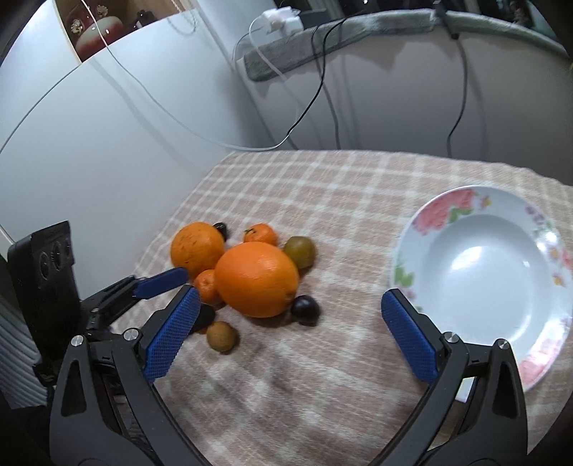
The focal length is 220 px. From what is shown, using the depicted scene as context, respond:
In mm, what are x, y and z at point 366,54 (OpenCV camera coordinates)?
(139, -307, 287)

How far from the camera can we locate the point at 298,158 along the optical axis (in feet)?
1.133

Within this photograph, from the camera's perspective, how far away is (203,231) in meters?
0.243

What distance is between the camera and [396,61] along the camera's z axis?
26.8 cm

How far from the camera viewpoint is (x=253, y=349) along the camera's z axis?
175mm

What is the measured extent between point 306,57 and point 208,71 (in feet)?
0.764

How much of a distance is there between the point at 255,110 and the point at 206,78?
17.3 cm

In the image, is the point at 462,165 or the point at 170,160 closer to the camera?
the point at 462,165

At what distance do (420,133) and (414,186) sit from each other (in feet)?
0.746

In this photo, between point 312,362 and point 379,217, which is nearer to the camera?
point 312,362

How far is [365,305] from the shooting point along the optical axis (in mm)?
166

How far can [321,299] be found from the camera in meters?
0.187

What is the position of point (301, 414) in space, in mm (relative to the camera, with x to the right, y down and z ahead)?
(9, 142, 122)

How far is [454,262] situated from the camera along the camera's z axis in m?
0.146

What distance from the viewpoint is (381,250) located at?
0.193 meters

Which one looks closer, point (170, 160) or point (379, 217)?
point (379, 217)

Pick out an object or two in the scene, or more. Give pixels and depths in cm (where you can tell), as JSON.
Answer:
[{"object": "dark plum", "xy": [304, 308], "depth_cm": 16.6}, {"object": "checked cloth", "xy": [322, 186], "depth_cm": 28.1}, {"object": "white flowered plate", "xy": [487, 272]}]

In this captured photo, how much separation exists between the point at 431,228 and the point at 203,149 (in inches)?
18.35
